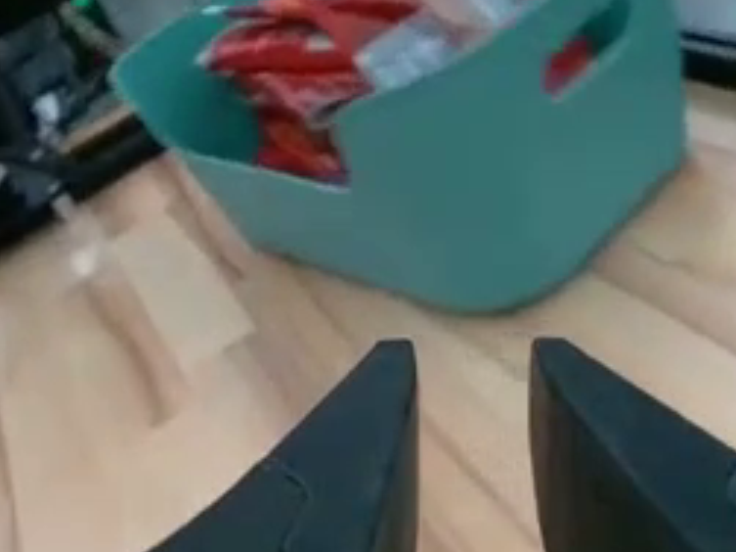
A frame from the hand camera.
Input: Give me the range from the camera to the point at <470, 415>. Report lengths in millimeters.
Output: about 353 millimeters
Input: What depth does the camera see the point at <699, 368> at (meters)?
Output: about 0.321 meters
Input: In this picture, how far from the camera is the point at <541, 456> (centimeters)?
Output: about 10.2 centimeters
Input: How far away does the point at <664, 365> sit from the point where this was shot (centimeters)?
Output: about 33.0 centimeters
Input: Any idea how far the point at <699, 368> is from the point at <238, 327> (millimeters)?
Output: about 236 millimeters
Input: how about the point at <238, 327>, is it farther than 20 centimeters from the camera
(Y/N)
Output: Y
